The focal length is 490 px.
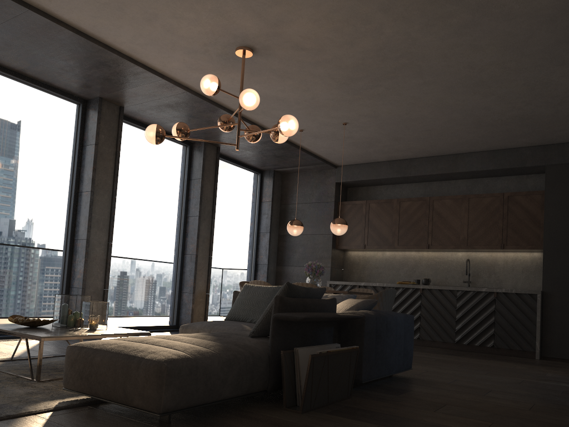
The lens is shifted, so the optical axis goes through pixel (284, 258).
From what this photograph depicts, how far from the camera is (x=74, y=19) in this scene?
445cm

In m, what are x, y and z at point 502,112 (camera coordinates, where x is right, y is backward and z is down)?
(2.65, -5.97, -1.78)

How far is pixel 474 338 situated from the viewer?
23.8 feet

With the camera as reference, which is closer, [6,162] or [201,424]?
[201,424]

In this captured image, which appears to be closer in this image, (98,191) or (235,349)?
(235,349)

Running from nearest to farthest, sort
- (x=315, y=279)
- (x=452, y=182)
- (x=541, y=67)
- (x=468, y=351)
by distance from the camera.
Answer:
(x=541, y=67), (x=315, y=279), (x=468, y=351), (x=452, y=182)

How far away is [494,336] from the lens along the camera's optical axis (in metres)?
7.15

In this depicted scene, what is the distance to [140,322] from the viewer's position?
7121mm

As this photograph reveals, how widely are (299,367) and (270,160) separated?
6.12 metres

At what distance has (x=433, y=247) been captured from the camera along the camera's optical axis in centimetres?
797

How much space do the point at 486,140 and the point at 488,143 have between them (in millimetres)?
115

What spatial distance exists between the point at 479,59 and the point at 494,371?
3.21 meters

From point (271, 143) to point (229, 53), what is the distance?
9.06ft

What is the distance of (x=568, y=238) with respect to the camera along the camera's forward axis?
6780 mm

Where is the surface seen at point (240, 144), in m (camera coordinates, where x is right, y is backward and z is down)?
(-0.71, -7.84, -1.82)

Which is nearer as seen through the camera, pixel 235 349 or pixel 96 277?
pixel 235 349

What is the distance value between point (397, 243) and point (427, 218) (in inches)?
25.4

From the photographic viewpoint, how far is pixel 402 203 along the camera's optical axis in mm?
8336

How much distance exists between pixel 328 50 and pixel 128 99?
280cm

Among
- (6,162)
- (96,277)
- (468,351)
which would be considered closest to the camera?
(6,162)

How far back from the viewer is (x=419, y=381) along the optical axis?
432cm

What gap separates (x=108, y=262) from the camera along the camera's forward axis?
6.31 m

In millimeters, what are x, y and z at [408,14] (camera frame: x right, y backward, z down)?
(1024, -4045, -2013)
